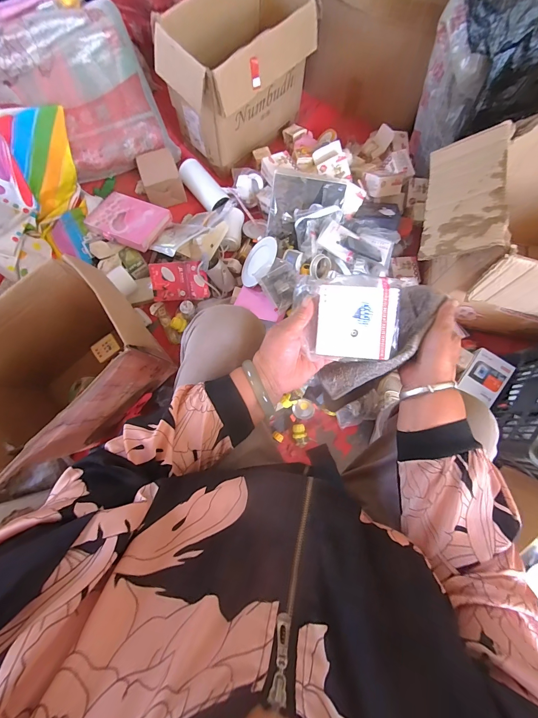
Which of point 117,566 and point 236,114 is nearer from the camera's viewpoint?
point 117,566

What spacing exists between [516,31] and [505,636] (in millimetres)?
940

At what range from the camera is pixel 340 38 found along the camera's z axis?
884 millimetres

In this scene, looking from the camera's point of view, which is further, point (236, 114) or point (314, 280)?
point (236, 114)

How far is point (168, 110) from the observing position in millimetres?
1099

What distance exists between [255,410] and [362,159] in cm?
94.9

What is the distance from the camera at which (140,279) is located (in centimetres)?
91.3

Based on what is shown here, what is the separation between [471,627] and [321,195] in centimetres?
86.7

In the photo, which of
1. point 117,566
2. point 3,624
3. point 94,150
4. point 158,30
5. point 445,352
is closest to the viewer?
point 3,624

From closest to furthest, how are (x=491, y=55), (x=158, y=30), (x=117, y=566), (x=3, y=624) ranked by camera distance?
(x=3, y=624)
(x=117, y=566)
(x=491, y=55)
(x=158, y=30)

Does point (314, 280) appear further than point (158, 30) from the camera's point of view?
No

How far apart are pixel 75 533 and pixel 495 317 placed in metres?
0.930

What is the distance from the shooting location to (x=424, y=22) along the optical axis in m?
0.798

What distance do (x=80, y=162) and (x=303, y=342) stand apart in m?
0.942

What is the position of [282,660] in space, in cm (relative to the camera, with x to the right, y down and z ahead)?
(0.8, 16.4, 16.7)

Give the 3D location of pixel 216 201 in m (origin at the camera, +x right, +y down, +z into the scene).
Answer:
(-0.160, -0.482, 0.944)

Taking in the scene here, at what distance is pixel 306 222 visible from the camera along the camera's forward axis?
0.813m

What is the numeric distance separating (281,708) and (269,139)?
1257 mm

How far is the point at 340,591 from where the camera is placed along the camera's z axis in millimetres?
209

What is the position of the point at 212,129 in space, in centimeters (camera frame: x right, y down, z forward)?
(-15.3, -62.2, 83.4)

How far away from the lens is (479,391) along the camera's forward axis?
802 millimetres

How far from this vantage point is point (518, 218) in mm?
938

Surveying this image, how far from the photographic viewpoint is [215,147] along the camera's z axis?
0.896 m
